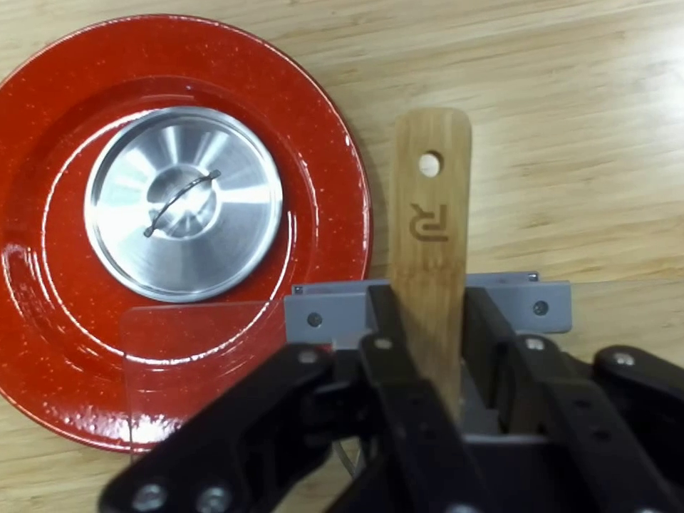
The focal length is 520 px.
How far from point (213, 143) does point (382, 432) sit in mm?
262

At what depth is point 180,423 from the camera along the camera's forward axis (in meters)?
0.29

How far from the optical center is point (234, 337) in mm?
308

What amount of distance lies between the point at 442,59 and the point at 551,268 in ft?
0.48

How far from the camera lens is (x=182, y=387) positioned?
0.982 feet

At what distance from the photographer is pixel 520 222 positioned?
31.5cm

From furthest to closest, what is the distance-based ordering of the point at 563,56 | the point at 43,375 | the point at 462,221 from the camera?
the point at 563,56, the point at 43,375, the point at 462,221

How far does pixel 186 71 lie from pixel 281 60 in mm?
60

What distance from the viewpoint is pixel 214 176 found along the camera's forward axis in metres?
0.32

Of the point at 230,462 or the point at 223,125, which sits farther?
the point at 223,125

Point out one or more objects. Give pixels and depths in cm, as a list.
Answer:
- spatula [429,200]: 15.8 cm

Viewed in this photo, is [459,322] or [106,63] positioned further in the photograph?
[106,63]

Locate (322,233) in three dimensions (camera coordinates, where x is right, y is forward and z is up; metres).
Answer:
(-0.012, 0.309, 0.014)

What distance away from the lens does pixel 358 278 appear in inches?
11.81

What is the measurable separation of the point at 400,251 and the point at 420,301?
0.02 meters

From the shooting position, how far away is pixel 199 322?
0.31 meters

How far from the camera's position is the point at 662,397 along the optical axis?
0.353ft

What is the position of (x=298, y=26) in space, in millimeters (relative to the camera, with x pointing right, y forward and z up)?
(-28, 334, 147)
